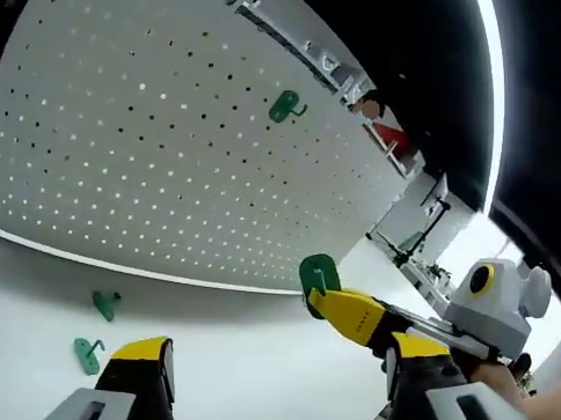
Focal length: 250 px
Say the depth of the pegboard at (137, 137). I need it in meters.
approx. 0.22 meters
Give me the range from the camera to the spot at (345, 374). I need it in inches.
approx. 16 inches
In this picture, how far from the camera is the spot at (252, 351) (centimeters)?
approx. 35 centimeters
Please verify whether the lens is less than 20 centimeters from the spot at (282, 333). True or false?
false
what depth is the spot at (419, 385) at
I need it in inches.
approx. 2 inches
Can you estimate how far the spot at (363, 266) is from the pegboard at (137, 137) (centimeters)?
approx. 117 centimeters
